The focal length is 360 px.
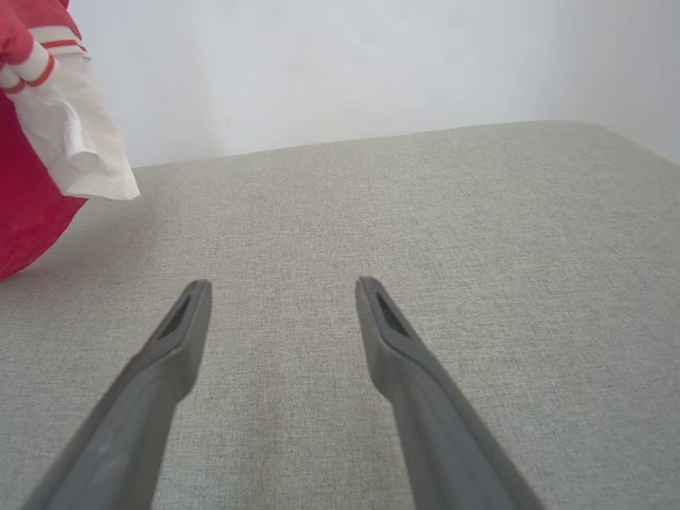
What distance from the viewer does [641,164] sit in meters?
0.38

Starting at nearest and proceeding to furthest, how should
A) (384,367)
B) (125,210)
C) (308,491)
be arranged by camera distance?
(384,367), (308,491), (125,210)

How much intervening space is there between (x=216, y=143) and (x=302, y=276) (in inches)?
18.10

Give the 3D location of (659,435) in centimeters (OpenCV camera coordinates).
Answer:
(14.9, 8.4, 17.2)

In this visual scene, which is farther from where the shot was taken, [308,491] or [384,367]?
[308,491]

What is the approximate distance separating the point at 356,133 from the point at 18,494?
0.61 meters

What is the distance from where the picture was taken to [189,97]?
1.867 feet

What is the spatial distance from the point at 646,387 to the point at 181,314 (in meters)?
0.22

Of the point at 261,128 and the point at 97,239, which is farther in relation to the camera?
the point at 261,128

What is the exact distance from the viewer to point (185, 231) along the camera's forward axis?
0.971 ft

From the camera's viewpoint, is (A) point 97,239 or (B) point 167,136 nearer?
(A) point 97,239

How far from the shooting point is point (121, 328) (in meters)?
0.22

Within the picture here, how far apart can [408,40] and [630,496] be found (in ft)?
1.92

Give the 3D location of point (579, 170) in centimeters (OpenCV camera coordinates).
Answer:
(21.9, -7.8, 35.9)

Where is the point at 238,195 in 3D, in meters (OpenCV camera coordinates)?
(-0.099, -0.058, 0.344)

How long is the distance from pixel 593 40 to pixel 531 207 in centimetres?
46.1

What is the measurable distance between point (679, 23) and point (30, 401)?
2.979ft

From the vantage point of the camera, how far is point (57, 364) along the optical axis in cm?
19.9

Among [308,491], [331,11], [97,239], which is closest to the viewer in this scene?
[308,491]

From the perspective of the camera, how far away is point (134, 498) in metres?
0.05

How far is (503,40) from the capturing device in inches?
22.66

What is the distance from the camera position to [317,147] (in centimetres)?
45.3

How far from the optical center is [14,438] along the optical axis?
16.8cm
